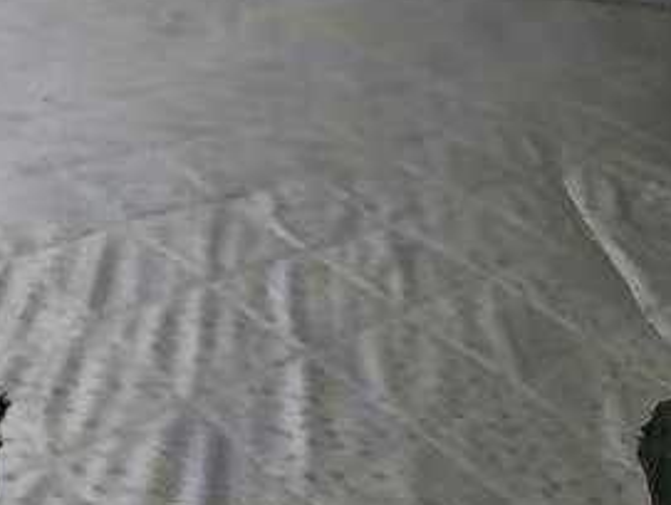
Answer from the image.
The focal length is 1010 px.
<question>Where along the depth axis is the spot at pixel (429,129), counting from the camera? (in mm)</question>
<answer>approximately 950 millimeters</answer>
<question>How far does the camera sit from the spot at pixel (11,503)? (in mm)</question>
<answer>approximately 483 millimeters</answer>
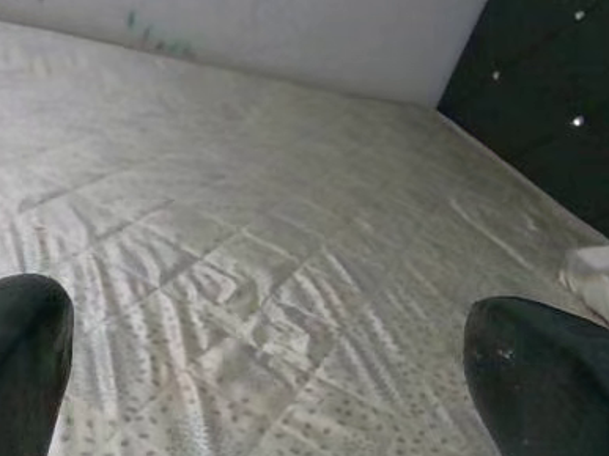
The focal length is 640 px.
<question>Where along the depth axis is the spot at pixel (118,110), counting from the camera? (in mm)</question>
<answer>approximately 1003 millimeters</answer>
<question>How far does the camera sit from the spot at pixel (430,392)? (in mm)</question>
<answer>approximately 657 millimeters</answer>
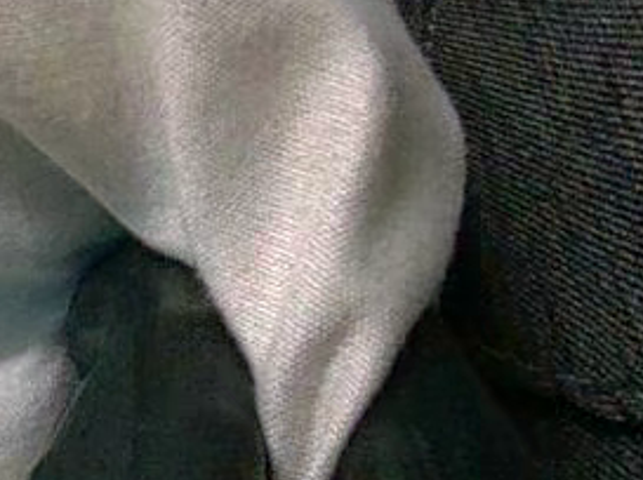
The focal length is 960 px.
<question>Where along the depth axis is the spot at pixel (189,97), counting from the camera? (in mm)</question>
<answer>approximately 68 millimeters</answer>
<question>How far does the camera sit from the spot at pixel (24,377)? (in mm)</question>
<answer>approximately 82 millimeters</answer>
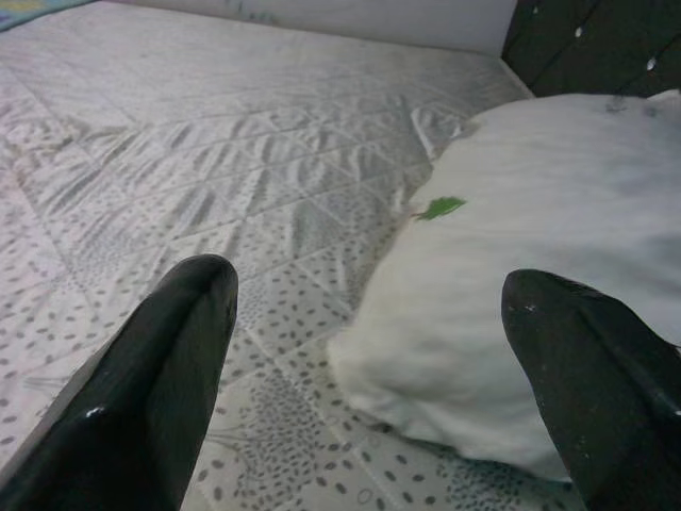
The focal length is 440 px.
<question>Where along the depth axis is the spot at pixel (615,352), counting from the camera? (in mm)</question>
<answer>approximately 66 millimeters</answer>
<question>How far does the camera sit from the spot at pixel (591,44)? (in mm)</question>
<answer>approximately 811 millimeters</answer>
